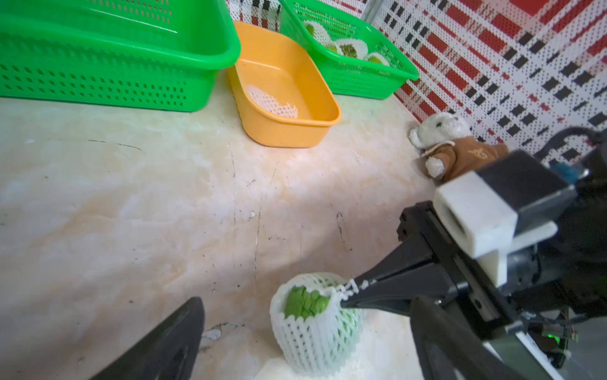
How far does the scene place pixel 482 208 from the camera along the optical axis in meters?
0.10

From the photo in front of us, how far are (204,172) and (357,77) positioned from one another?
15.52 inches

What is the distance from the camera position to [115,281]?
0.18 meters

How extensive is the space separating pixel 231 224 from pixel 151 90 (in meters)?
0.18

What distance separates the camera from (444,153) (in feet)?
1.57

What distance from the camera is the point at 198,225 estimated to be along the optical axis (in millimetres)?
229

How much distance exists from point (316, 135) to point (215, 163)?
155 millimetres

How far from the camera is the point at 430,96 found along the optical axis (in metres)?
0.67

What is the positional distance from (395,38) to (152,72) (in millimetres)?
759

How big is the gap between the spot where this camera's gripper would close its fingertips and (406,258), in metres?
0.10

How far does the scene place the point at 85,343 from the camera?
15.3 centimetres

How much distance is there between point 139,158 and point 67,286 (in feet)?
0.42

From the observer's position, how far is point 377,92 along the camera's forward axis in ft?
1.89

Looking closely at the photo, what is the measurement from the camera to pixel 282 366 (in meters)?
0.19

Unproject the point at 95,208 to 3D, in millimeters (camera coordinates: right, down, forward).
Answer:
(-199, 18, 200)

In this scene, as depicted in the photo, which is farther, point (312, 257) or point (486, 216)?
point (312, 257)

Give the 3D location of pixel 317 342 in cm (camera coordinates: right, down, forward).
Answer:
(0.8, 10.6, 15.6)

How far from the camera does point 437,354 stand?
0.263ft

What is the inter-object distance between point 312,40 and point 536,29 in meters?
0.52

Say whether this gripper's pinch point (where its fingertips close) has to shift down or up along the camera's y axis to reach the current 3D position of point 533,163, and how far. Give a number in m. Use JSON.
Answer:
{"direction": "up", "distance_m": 0.061}

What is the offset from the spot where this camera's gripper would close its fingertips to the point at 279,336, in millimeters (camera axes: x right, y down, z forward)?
(-21, 58, 71)

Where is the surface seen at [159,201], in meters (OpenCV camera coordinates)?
(-0.156, 0.014, 0.226)

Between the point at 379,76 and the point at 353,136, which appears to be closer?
the point at 353,136

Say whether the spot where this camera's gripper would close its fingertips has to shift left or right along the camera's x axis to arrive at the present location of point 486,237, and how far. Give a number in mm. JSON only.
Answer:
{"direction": "right", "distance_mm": 84}

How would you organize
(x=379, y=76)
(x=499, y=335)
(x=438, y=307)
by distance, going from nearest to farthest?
(x=438, y=307)
(x=499, y=335)
(x=379, y=76)

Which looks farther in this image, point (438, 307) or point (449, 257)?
point (449, 257)

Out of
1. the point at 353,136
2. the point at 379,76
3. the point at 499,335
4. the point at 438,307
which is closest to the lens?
the point at 438,307
